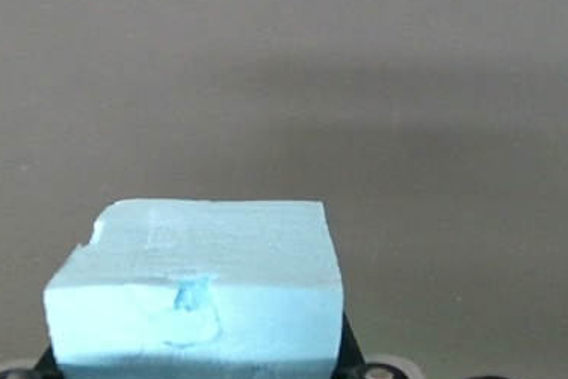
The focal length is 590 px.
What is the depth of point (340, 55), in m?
0.563
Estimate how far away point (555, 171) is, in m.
0.611
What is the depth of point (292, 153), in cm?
60.0
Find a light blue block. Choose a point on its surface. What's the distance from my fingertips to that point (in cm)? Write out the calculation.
Where the fingertips would meet: pixel (212, 350), depth ≈ 16.4 cm
Light blue block: pixel (195, 314), depth ≈ 13.4 cm
Ahead = object depth - fingertip depth = 13.4 - 16.4 = -3.0 cm
Right of the fingertips ≈ -0.2 cm
Down from the fingertips ≈ -2.0 cm
Straight-line distance = sqrt(ahead^2 + right^2 + down^2) = sqrt((-3.0)^2 + (-0.2)^2 + (-2.0)^2) = 3.6 cm
